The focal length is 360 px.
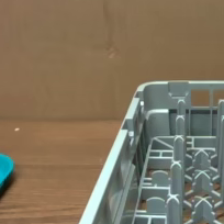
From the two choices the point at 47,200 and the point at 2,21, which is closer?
the point at 47,200

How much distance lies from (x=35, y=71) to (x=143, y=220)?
1.236 ft

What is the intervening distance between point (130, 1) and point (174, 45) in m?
0.097

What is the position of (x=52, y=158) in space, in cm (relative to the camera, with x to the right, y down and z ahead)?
(-8.5, 6.9, 54.3)

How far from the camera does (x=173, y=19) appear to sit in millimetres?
565

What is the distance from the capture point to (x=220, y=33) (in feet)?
1.830

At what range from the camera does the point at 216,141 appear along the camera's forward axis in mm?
478

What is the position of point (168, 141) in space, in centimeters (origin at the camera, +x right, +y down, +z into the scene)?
(8.3, 4.2, 51.0)

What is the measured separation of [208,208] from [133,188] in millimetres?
82

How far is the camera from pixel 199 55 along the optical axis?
0.579m

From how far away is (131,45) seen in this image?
1.960ft

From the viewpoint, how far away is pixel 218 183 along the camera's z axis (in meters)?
0.419

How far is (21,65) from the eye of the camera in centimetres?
65.5

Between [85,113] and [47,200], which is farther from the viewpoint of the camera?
[85,113]

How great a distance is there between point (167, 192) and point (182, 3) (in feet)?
0.994

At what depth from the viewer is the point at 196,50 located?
577 mm

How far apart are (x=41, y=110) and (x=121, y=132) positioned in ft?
1.144

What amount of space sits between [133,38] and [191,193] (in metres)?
0.292

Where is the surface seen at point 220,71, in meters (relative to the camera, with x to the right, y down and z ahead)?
(0.182, -0.067, 0.582)

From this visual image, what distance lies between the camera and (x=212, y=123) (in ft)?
1.642
